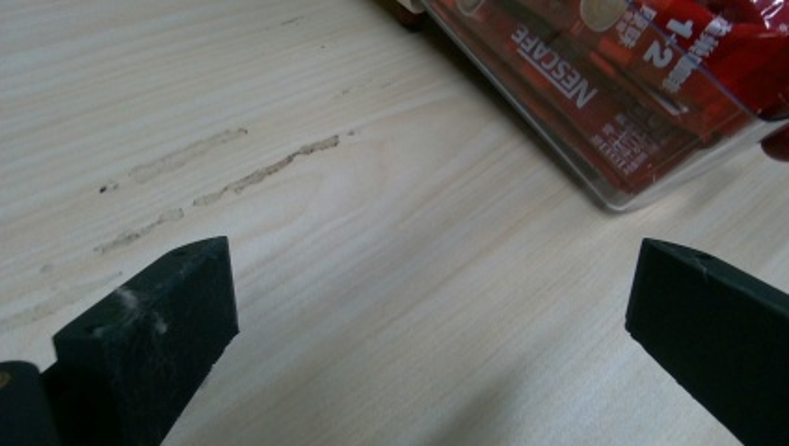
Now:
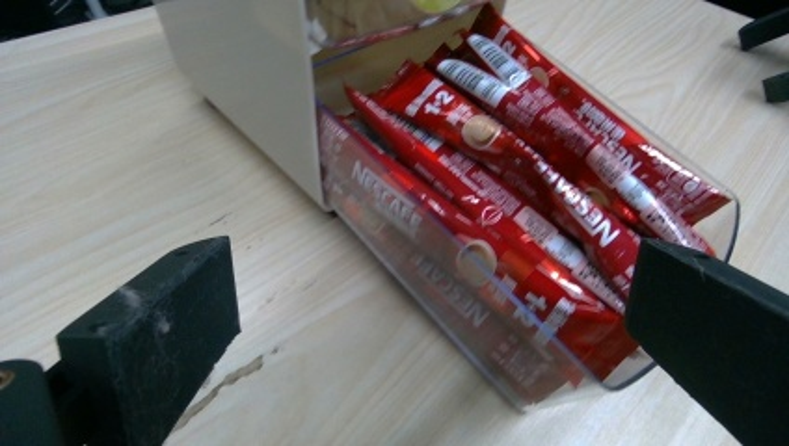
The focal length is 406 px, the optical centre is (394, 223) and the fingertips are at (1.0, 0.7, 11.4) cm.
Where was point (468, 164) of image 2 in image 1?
out of view
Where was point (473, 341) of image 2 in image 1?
[571, 128]
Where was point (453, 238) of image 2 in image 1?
out of view
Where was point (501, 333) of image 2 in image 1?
[607, 113]
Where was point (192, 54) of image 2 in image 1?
out of view
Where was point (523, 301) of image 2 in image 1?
[664, 31]
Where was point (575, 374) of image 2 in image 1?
[721, 115]
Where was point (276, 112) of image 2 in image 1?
out of view
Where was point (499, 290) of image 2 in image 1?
[632, 26]
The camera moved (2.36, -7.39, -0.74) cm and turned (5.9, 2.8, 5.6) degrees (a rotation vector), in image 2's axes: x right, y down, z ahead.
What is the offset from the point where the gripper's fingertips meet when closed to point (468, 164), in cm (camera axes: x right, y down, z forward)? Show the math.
Same point in image 1: out of view, so can't triangulate
Depth: about 17.2 cm
Right of the camera = (x - centre x) * depth / focal length = (468 - 394) * 17.2 / 406 = 3.1 cm
Down from the camera = (y - centre y) * depth / focal length = (164 - 223) * 17.2 / 406 = -2.5 cm
From the fingertips = (right, down, depth) - fingertips = (3.1, -2.5, 17.2) - (1.0, 0.7, 11.4) = (2.1, -3.2, 5.8) cm
If I closed now, would that point be between the fingertips? no
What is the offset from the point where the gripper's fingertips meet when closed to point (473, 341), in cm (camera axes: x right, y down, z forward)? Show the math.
Same point in image 1: (571, 128)
Lens distortion: small
Corrected for the turn = (571, 128) rotated by (-5.9, -2.8, -5.6) degrees = (537, 157)
Disparity in y = 157 - 341 = -184 px
Pixels from centre = 157 - 223 = -66 px
Depth = (focal length * move down - pixels from centre * move ahead) / disparity = (406 * (-7.39) - (-66) * (-0.74)) / (-184) = (-3000.34 - 48.84) / (-184) = -3049.18 / (-184) = 16.6 cm
Right of the camera = (x - centre x) * depth / focal length = (473 - 394) * 16.6 / 406 = 3.2 cm
Down from the camera = (y - centre y) * depth / focal length = (341 - 223) * 16.6 / 406 = 4.8 cm
From the fingertips = (right, down, depth) - fingertips = (3.2, 4.8, 16.6) - (1.0, 0.7, 11.4) = (2.2, 4.1, 5.2) cm
If I closed now, would that point be between the fingertips? no
